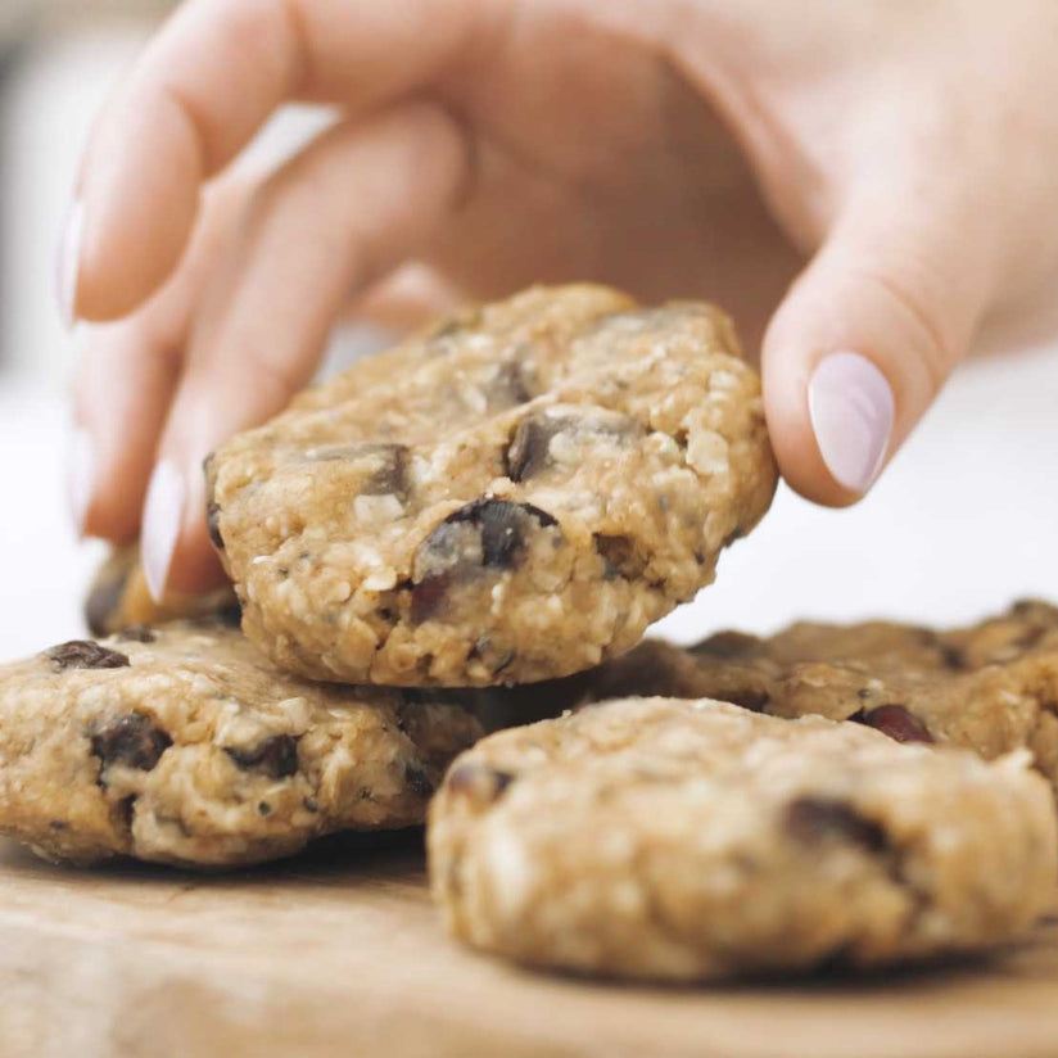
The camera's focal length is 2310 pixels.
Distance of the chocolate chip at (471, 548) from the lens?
Roughly 24.2 cm
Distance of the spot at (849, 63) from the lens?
Roughly 33.3 cm
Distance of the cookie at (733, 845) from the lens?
Roughly 19.9 cm
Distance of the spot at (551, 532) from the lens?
Roughly 24.1 cm
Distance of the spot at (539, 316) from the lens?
Roughly 28.3 cm
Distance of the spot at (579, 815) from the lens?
Roughly 20.5 cm
